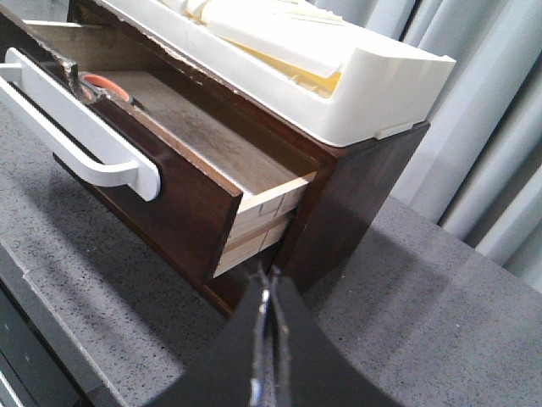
[request] How far does the camera sit from the white handle near (x=80, y=136) (mm)?
[reply] ~308mm
[request] Distance of the white handle near (x=80, y=136) relative to the spot at (x=527, y=56) (mm)?
[reply] ~559mm
[request] The spot at (x=414, y=169) or the pulled-out drawer near (x=182, y=181), farther from camera?
[reply] the spot at (x=414, y=169)
[request] What is the distance between the camera and the spot at (x=18, y=170) (mm)?
[reply] ~472mm
[request] Depth of the spot at (x=39, y=223) from the viewer (mm)?
[reply] ~414mm
[request] camera to the spot at (x=527, y=56) distance pls
Use mm.
[reply] ~557mm
[request] So how far away from us is the spot at (x=175, y=110) in this picture (mm)?
[reply] ~461mm
